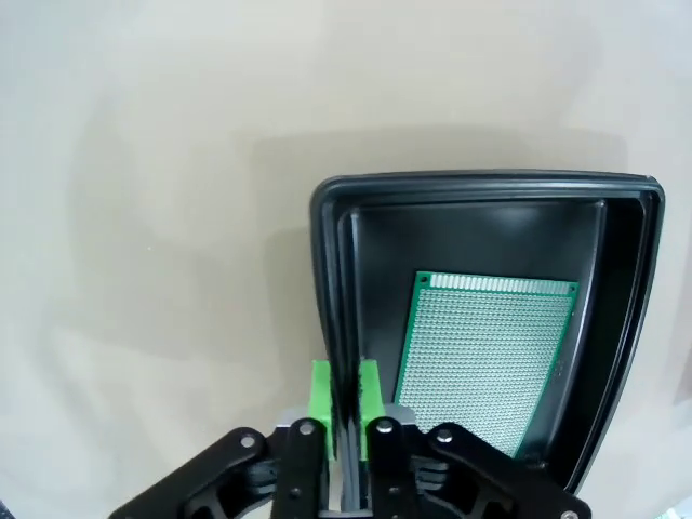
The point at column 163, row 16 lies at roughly 11.9 cm from the camera.
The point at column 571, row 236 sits 14.4 cm from the camera.
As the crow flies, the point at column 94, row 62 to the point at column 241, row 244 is 10.2 cm.
